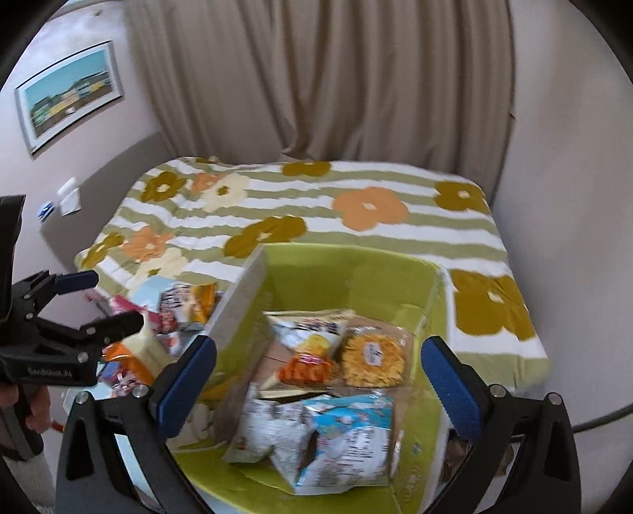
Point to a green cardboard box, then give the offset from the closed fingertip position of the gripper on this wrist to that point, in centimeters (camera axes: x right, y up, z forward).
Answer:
(356, 272), offset (5.2, 3.3, 20.4)

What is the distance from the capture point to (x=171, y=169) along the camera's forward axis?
125.3cm

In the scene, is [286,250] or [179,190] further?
[179,190]

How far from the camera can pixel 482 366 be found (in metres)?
0.39

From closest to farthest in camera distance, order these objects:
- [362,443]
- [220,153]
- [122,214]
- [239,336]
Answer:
[362,443]
[239,336]
[122,214]
[220,153]

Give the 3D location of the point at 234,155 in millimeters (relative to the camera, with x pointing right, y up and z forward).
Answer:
(-584, 805, 1492)

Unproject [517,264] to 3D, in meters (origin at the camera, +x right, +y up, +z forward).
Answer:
(0.825, 0.023, 0.751)

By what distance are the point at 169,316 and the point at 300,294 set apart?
0.23m

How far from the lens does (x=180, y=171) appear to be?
126.4 centimetres

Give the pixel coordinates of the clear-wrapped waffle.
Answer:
(372,360)

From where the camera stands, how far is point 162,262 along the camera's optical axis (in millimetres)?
816

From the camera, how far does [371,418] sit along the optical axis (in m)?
0.21

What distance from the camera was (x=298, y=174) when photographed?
1.12 metres

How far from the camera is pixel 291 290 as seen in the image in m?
0.36

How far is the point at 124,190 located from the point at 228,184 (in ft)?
2.49

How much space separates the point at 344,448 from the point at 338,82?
1.30 meters

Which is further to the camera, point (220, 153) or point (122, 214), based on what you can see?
point (220, 153)

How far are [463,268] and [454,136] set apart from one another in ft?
2.62

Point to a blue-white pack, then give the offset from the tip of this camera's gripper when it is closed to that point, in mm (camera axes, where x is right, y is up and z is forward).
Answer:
(348, 439), offset (30, -130, 67)

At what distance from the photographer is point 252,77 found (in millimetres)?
997
